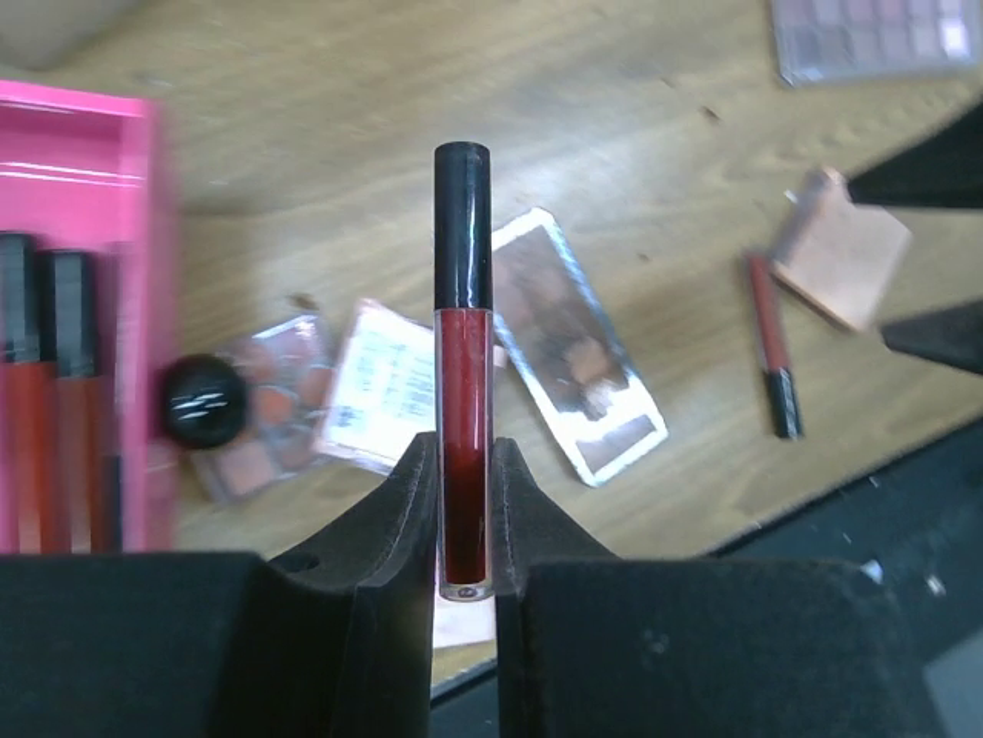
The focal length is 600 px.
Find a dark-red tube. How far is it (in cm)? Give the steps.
Location: (463, 362)
Edge pixels: (463, 142), (463, 600)
Size in pixels = 600 − 142 = 458 px
Physical size ≈ 10.1 cm
Distance = focal length × physical size / size in pixels = 600 × 10.1 / 458 = 13.2 cm
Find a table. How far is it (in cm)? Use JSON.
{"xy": [645, 123], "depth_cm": 30.6}
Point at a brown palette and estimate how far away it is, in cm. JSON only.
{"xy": [576, 346], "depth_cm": 29.3}
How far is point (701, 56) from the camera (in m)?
0.312
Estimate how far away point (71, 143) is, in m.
0.178
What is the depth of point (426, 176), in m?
0.281
